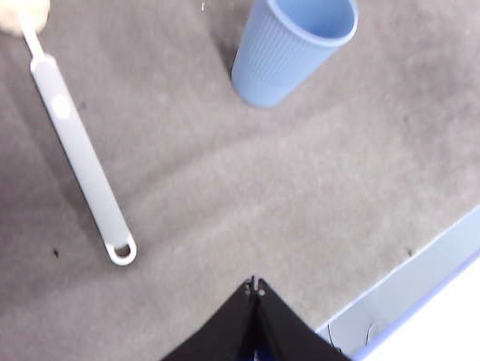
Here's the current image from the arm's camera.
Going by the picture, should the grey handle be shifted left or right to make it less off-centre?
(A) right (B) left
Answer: A
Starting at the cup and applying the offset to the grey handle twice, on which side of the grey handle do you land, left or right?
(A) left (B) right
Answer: A
